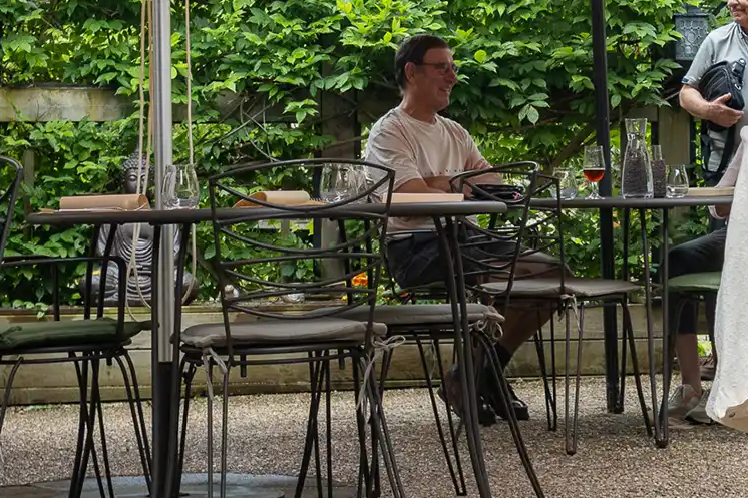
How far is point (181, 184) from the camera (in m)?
4.262
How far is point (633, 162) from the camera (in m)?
5.508
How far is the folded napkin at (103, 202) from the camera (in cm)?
418.8
